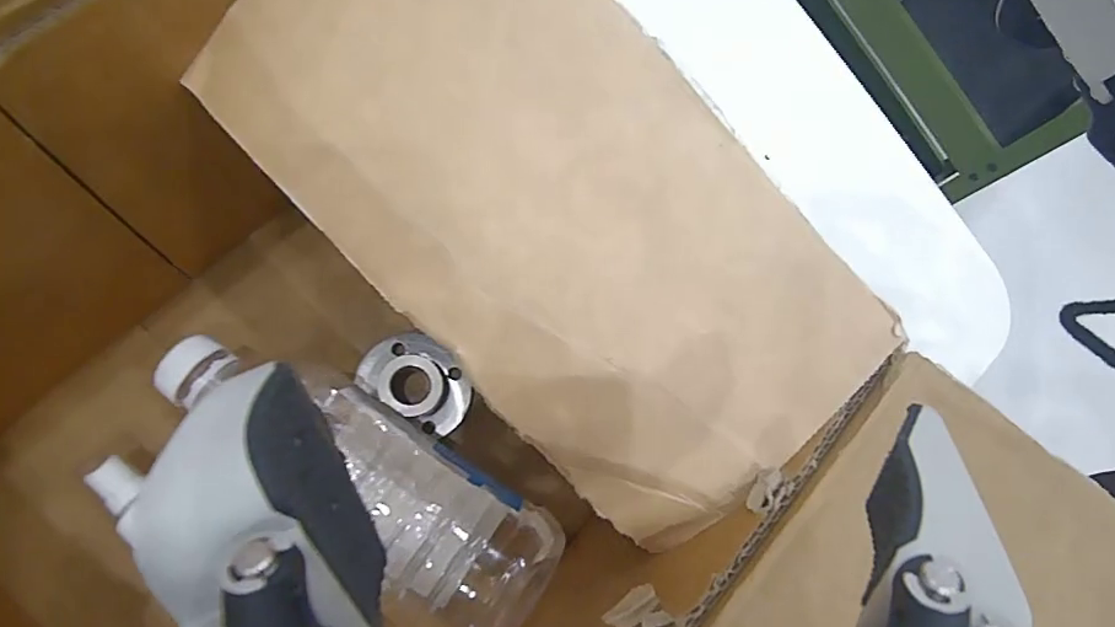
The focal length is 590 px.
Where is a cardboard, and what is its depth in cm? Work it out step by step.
Pixel: (511, 161)
Edges: (415, 319), (675, 71)
Apparent size = sqrt((675 - 415)^2 + (319 - 71)^2) = 359 px
True size: about 11.3 cm
Distance from the camera = focal length * true size / apparent size = 590 * 11.3 / 359 = 18.6 cm
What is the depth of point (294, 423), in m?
0.10
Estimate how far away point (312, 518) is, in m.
0.09
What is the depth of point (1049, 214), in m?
1.41
